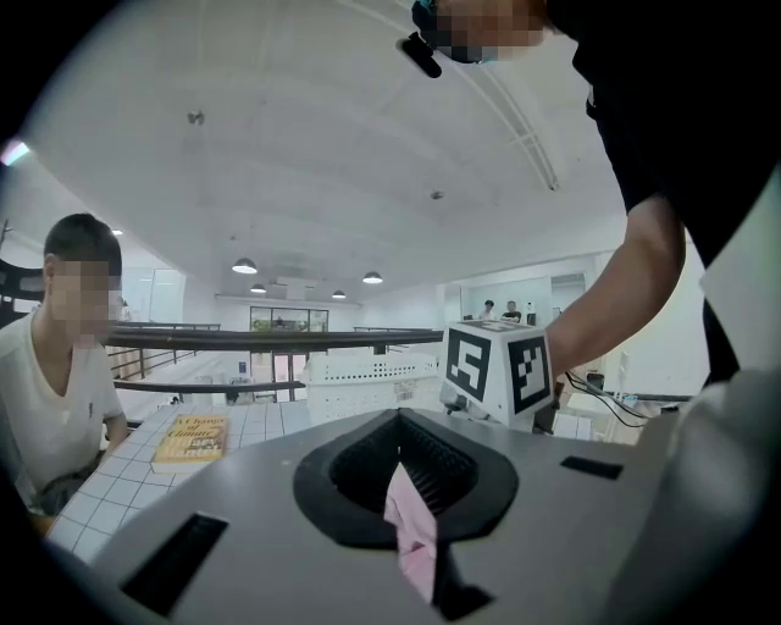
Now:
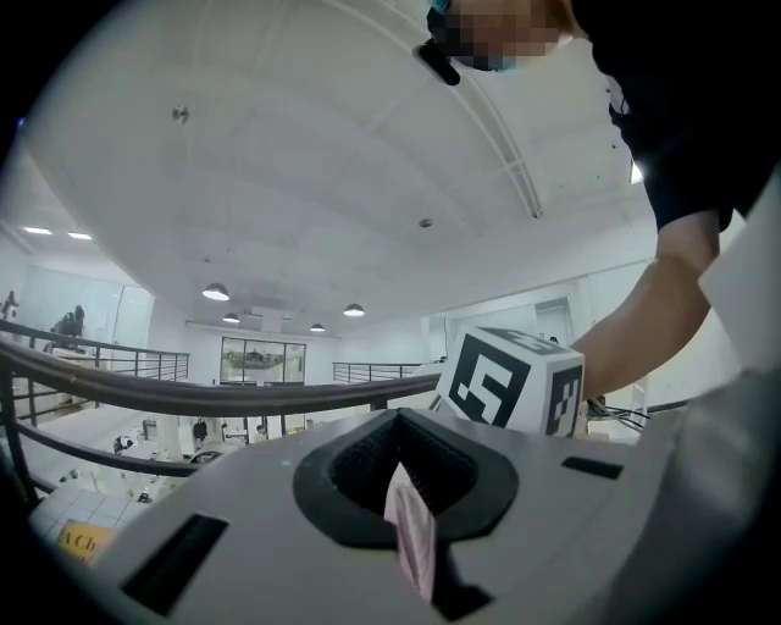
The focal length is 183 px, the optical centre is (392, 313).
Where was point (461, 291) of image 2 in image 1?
[475, 260]
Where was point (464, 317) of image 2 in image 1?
[479, 286]
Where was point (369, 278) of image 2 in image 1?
[386, 247]
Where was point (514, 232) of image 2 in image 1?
[529, 204]
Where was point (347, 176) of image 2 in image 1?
[359, 152]
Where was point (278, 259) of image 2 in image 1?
[299, 232]
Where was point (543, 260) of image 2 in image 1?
[557, 234]
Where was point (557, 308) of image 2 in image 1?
[575, 283]
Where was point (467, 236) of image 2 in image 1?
[483, 205]
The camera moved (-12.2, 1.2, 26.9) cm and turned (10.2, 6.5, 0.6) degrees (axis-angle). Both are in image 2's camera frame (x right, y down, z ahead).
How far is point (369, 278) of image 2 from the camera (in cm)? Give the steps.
In image 1: (386, 247)
Lens distortion: small
Corrected for the turn = (386, 247) rotated by (-10.2, -6.5, -0.6) degrees = (365, 282)
Parallax in x = 365 - 369 = -4 px, too small to triangulate
Depth by eye: about 532.2 cm
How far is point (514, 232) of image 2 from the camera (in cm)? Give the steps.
In image 1: (529, 204)
Lens distortion: too large to triangulate
Depth by eye: about 295.4 cm
